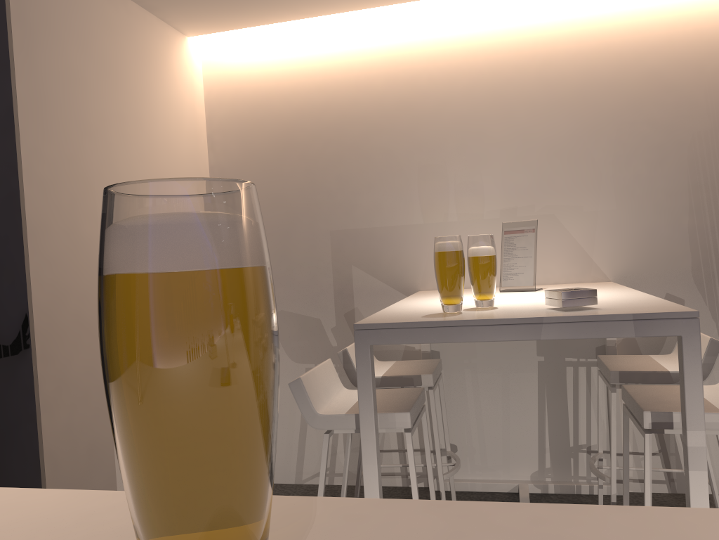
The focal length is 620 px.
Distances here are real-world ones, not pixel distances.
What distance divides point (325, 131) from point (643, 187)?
171cm

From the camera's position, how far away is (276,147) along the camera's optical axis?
141 inches

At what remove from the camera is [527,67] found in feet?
10.7

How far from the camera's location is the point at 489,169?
10.9ft

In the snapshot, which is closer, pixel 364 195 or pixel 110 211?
pixel 110 211

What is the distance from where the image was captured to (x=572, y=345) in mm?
3253

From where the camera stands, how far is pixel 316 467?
3604 mm

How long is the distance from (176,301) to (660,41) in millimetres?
3401

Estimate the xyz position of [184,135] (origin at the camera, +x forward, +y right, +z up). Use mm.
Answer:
(3428, -964, 740)

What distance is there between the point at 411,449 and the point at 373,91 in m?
2.06

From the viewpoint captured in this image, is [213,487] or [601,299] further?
[601,299]

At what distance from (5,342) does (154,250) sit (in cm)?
215

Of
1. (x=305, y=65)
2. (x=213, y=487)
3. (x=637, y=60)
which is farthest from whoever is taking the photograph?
(x=305, y=65)

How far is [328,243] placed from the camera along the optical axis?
3.54 metres

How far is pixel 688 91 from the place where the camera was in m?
3.08

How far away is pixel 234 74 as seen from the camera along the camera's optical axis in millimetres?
3634

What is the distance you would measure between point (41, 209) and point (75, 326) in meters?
0.48

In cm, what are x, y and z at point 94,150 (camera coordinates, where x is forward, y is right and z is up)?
(266, -113, 51)

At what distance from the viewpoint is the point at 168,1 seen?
9.96ft

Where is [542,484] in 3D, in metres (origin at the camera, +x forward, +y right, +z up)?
(3.27, 0.96, -1.12)

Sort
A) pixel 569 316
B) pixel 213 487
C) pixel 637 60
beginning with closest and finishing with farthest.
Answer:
pixel 213 487
pixel 569 316
pixel 637 60

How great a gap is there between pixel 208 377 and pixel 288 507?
0.22 m

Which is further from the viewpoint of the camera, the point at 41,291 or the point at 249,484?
the point at 41,291
